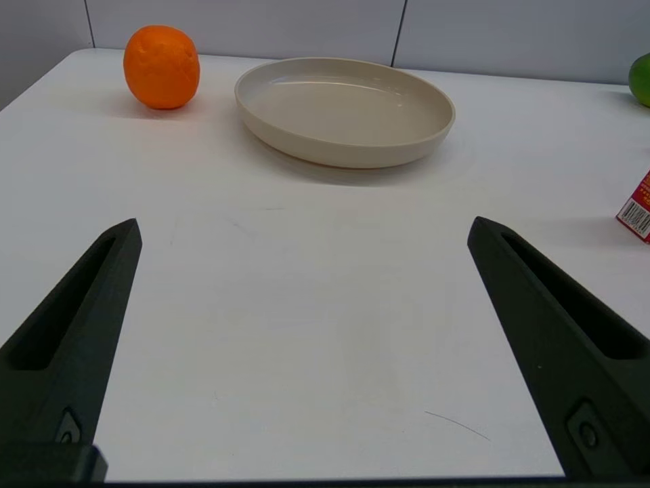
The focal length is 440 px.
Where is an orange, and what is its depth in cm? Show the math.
Location: (161, 59)
Edge pixels: (161, 26), (161, 108)
Size in pixels = 108 - 26 = 82 px
Actual size ~ 7.5 cm
Distance = focal length * actual size / size in pixels = 440 * 7.5 / 82 = 40.2 cm
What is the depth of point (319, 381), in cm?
22.5
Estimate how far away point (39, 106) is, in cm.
44.6
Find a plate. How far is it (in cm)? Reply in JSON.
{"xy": [344, 112], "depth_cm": 45.5}
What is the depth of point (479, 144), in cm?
43.0
